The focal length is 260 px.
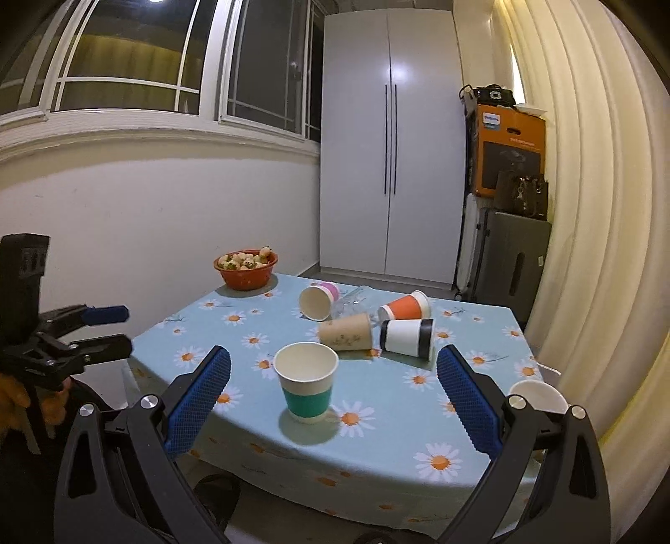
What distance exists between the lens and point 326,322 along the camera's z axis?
0.435 m

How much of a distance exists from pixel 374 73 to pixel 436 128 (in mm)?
584

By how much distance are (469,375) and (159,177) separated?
924 mm

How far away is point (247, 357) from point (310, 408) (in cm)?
18.5

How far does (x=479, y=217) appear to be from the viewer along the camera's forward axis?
124.3 centimetres

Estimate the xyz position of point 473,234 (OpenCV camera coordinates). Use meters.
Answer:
(0.845, -0.257, 1.349)

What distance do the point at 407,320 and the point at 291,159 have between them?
4.342 ft

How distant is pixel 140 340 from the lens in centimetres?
42.4

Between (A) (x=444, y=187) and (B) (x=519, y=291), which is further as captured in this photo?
(A) (x=444, y=187)

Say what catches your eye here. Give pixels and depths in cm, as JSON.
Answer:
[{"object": "teal-banded paper cup", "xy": [307, 383], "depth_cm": 25.6}, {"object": "white cupboard", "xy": [392, 167], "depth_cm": 156.2}, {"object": "daisy tablecloth table", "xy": [398, 444], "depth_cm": 26.1}]

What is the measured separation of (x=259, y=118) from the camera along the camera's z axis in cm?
111.0

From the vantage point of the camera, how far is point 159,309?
29.46 inches

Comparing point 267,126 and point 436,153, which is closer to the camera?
point 267,126

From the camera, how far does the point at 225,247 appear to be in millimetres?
1050

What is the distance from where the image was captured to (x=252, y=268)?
0.631 meters

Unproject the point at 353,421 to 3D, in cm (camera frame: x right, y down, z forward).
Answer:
(2.9, 18.8, 30.0)

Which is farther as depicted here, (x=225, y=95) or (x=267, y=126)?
(x=267, y=126)

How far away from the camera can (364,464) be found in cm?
23.6
